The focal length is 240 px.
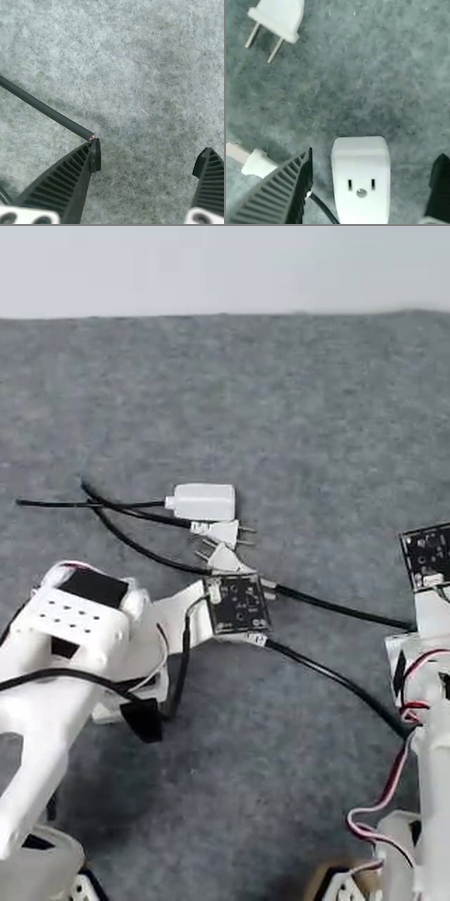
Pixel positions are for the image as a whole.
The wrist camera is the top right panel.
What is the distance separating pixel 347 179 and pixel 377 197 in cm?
1.8

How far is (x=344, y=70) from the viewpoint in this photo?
12.0cm

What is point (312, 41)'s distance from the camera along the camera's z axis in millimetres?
115

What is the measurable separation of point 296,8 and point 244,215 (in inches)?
3.29

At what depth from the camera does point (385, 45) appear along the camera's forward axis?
115 mm

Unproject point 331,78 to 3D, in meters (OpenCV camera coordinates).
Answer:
(-0.003, -0.017, 0.121)

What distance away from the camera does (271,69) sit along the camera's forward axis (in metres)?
0.12

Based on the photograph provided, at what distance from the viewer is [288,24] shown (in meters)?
0.10

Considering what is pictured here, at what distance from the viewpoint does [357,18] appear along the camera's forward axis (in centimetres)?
11.1

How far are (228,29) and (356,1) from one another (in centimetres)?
6.2

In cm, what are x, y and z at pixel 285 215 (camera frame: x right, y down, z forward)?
(-1.8, 3.5, 8.0)

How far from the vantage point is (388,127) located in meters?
0.13

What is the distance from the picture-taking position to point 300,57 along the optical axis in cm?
11.8

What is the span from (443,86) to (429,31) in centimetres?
2.8
